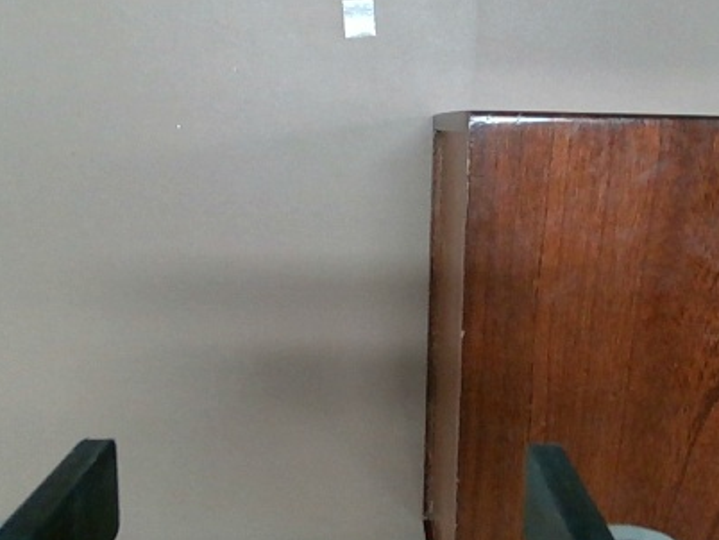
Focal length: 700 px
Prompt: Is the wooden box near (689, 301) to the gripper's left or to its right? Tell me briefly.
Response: Hmm, right.

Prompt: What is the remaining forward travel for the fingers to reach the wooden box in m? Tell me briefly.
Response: Still 0.188 m.

